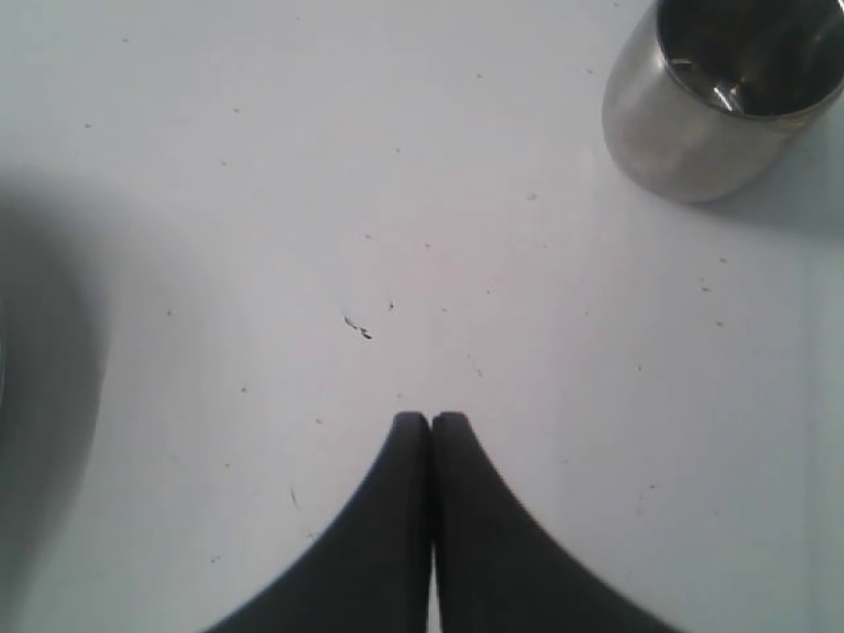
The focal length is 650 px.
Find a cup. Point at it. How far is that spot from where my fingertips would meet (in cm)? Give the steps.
Where the fingertips would meet: at (428, 460), depth ≈ 12.0 cm
Cup: at (716, 79), depth ≈ 26.9 cm
Forward = object depth - fingertip depth = 26.9 - 12.0 = 14.9 cm
Right of the fingertips ≈ 12.0 cm
Down from the fingertips ≈ -11.7 cm
Distance = sqrt(forward^2 + right^2 + down^2) = sqrt(14.9^2 + 12.0^2 + (-11.7)^2) = 22.4 cm
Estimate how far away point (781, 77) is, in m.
0.237
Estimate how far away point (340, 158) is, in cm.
29.0
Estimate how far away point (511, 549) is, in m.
0.074
